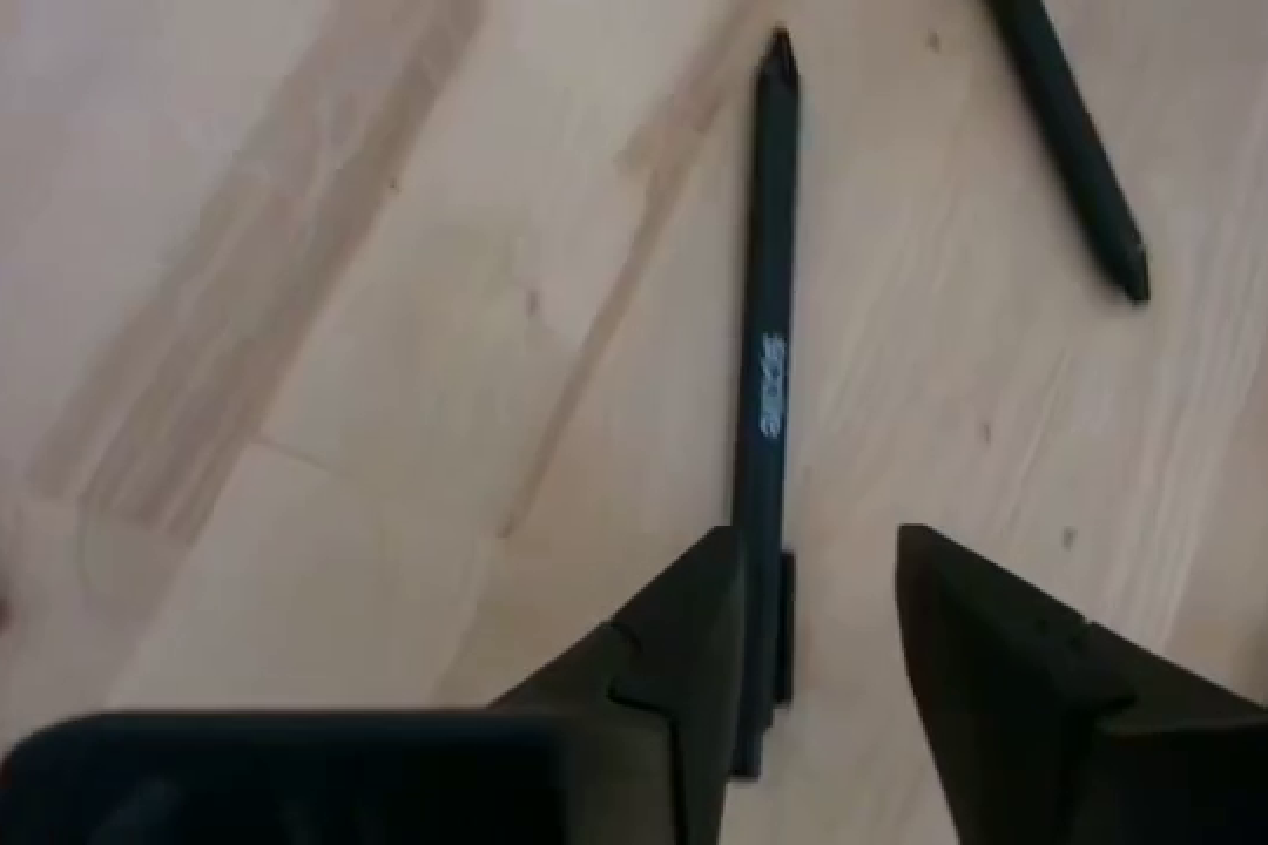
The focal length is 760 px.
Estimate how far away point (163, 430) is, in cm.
12.7
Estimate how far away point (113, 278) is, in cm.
12.7
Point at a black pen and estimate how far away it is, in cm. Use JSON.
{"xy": [778, 90], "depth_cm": 15.2}
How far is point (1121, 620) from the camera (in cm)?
16.6
